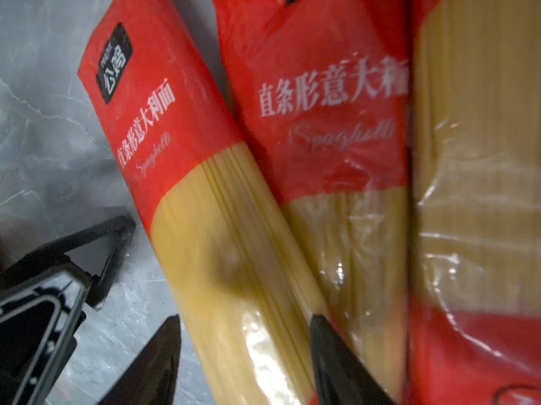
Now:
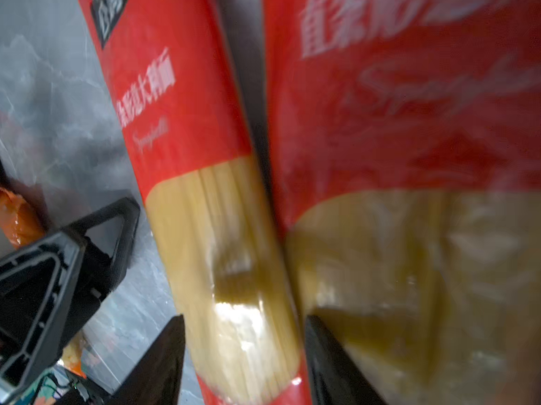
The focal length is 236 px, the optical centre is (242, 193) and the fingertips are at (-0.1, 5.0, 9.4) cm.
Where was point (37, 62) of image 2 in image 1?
[12, 100]
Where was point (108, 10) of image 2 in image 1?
[113, 71]
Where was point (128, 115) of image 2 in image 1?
[132, 147]
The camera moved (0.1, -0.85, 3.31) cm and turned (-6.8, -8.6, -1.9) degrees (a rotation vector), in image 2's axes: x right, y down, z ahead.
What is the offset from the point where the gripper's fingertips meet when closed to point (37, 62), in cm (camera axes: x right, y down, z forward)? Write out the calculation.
Same point in image 1: (12, 100)
Lens distortion: small
Without the rotation = (12, 100) rotated by (6.8, 8.6, 1.9) degrees = (66, 73)
Disparity in x = 66 − 37 = 29 px
Pixels from centre = 66 − 242 = -176 px
Depth = (focal length × move right − pixels from centre × move ahead) ÷ disparity = (236 × 0.1 − (-176) × 3.31) ÷ 29 = (23.6 − (-582.56)) ÷ 29 = 606.16 ÷ 29 = 20.9 cm
Right of the camera ≈ -18.4 cm
Down from the camera ≈ -11.0 cm
Offset = (right, down, depth) − fingertips = (-18.4, -11.0, 20.9) − (-0.1, 5.0, 9.4) = (-18.3, -16.0, 11.5) cm
Between the fingers? no
